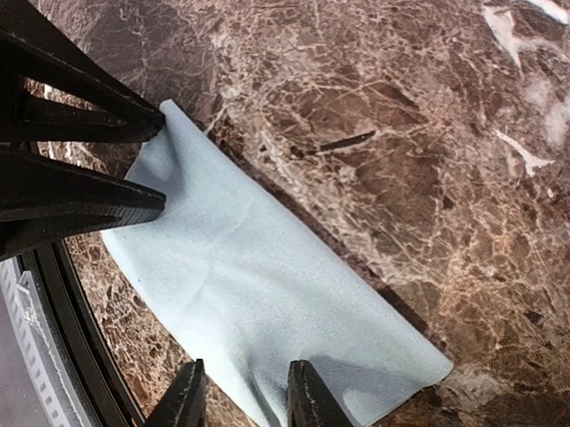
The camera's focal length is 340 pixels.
**Question:** distance camera the light-blue cloth at x=249, y=292
Use centimetres.
**Answer:** It's about 10.6 centimetres away.

**Question:** Alignment to the light-blue cloth at x=249, y=292, two components please: lateral and vertical. Use centimetres.
**Answer:** That's 0.1 centimetres right and 1.6 centimetres up.

